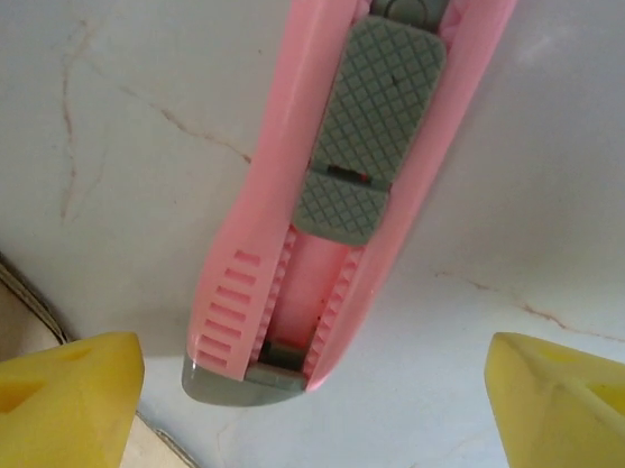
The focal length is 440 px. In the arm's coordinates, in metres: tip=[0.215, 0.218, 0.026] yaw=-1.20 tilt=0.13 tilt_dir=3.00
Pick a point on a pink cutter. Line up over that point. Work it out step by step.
Pink cutter: at (285, 294)
Where the gripper would land: (316, 351)
Error right in the picture ≈ -0.008 m
Error up in the picture ≈ 0.013 m
Picture right, in the arm's axes = (cos(yaw), sin(yaw)) = (cos(-1.20), sin(-1.20)) = (0.362, -0.932)
Picture up, in the arm's axes = (-sin(yaw), cos(yaw)) = (0.932, 0.362)
Move = error right × picture right + error up × picture up = -0.008 × (0.362, -0.932) + 0.013 × (0.932, 0.362) = (0.009, 0.012) m
Target = tip + move = (0.215, 0.218) + (0.009, 0.012) = (0.224, 0.230) m
Length of the move = √(0.009² + 0.012²) = 0.015 m
Already lined up (within 0.02 m)? 0.015 < 0.02, so yes
